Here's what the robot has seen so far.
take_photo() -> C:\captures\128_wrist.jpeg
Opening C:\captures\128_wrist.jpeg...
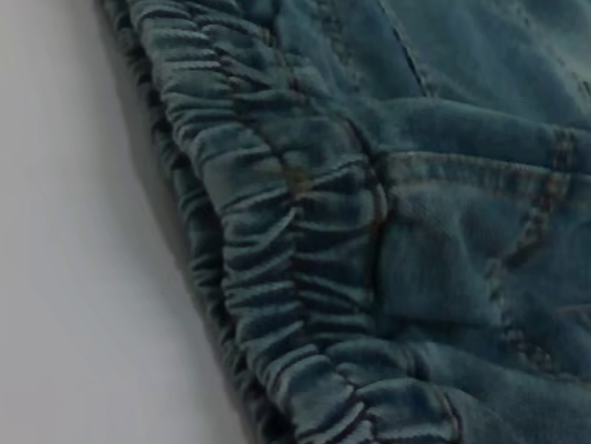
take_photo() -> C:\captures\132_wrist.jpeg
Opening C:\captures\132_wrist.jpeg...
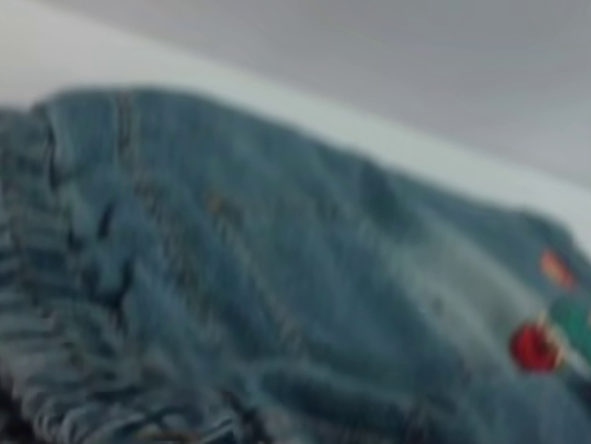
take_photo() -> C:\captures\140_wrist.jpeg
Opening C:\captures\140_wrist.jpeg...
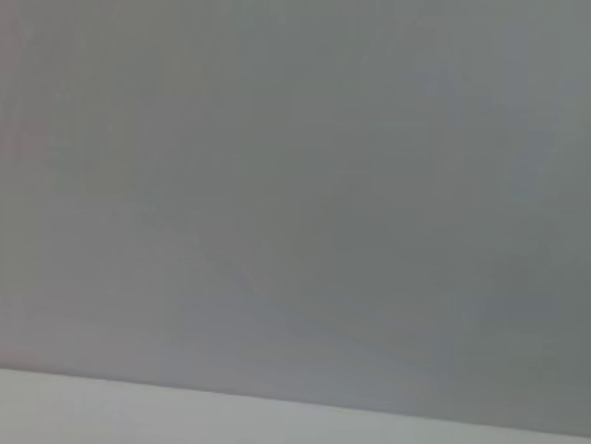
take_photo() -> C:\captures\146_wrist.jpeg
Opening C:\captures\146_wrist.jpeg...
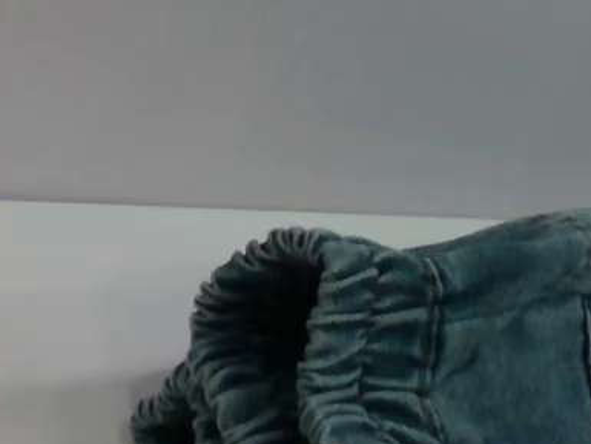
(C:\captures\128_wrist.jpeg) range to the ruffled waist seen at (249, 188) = 0.285 m.
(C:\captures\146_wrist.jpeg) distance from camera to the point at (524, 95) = 0.445 m.
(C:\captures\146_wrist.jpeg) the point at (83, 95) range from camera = 0.359 m.
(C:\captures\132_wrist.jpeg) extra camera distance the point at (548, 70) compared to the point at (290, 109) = 0.103 m.
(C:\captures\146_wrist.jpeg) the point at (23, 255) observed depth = 0.379 m.
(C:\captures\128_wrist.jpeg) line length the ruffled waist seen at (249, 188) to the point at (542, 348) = 0.135 m.
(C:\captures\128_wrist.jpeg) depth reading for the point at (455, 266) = 0.323 m.
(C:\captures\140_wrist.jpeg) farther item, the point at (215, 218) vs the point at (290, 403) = The point at (290, 403).
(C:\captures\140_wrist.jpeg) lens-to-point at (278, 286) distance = 0.428 m.
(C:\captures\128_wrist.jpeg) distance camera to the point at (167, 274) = 0.289 m.
